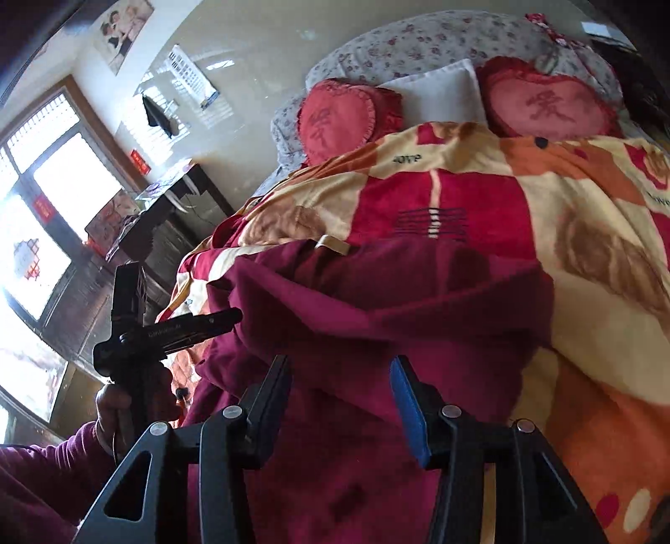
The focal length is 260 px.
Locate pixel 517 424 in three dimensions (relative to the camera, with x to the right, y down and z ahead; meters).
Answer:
(0.061, 0.043, 0.063)

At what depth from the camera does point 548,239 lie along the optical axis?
0.203 metres

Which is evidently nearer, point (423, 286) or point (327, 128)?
point (423, 286)

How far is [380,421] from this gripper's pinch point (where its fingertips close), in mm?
81

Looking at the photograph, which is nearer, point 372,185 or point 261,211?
point 372,185

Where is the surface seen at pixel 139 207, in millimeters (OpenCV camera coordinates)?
(-1428, -651, 1387)

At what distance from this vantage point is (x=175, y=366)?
389 mm

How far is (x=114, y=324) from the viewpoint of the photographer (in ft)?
0.588

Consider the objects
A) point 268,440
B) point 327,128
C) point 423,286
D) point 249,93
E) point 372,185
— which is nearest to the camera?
point 268,440

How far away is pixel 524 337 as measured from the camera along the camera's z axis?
0.486ft

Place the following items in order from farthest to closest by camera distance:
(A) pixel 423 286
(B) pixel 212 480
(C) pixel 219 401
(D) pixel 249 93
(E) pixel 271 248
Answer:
(D) pixel 249 93, (E) pixel 271 248, (C) pixel 219 401, (A) pixel 423 286, (B) pixel 212 480

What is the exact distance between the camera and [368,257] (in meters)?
0.249

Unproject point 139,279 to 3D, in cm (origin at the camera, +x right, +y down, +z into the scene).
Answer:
(-21.4, -1.9, 22.1)

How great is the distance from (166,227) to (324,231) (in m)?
2.361

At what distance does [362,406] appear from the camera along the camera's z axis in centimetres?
18.1

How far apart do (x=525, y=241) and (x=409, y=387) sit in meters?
0.240

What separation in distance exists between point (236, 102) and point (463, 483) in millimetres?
1645

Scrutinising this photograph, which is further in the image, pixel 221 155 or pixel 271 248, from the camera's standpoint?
pixel 221 155

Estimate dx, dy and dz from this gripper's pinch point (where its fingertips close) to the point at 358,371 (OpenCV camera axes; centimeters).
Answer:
(1.6, 2.0, 6.1)

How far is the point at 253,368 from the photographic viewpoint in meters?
0.263

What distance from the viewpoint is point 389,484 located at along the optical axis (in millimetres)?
147

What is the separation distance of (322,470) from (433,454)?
154mm

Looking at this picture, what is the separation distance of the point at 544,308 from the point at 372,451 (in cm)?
17.1

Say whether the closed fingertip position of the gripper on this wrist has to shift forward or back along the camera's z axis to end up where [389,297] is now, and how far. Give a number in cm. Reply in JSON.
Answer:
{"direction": "forward", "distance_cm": 8.5}

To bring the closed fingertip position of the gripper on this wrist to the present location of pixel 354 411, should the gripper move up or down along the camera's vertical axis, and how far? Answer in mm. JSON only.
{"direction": "down", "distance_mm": 55}

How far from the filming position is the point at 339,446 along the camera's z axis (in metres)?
0.183

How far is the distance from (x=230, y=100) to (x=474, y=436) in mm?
1660
